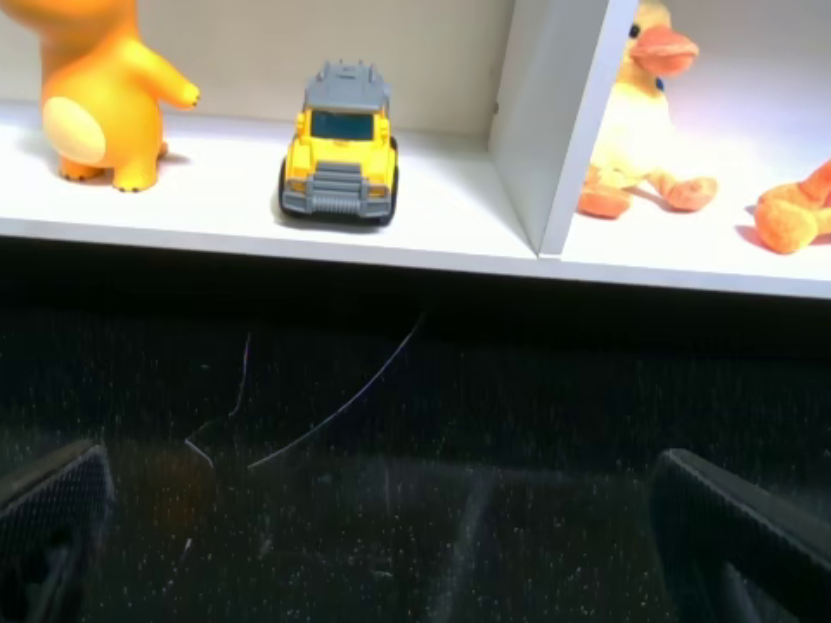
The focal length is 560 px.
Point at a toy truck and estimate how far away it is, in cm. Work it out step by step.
Position in the image: (340, 172)
Opposite edges: (294, 136), (397, 147)
Size in pixels = √((397 - 294)² + (147 - 136)²) = 104 px
Real size ≈ 5.3 cm
Distance = focal length · real size / size in pixels = 560 · 5.3 / 104 = 28.5 cm
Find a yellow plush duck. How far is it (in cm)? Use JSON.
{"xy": [636, 146], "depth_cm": 33.1}
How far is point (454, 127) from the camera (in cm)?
44.5
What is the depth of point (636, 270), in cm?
29.5
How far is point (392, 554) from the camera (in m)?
0.249
